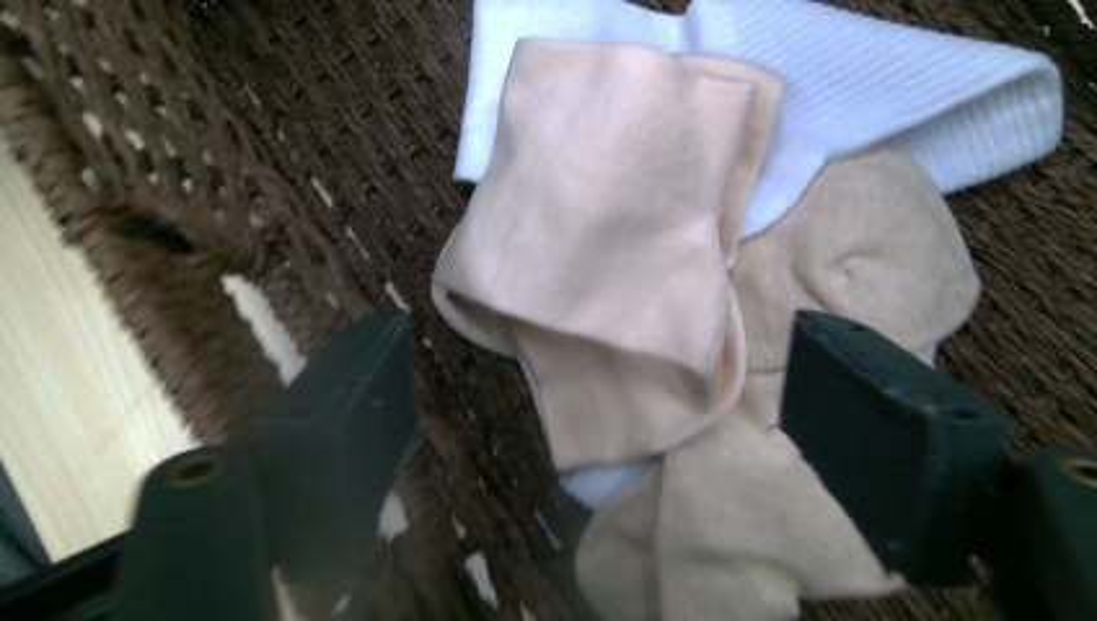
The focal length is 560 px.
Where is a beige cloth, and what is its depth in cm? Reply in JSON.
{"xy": [580, 275], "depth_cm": 16.0}
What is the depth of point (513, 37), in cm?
20.2
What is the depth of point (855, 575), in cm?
15.0
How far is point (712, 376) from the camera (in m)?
0.17
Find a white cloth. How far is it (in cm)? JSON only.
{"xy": [945, 97], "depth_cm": 16.3}
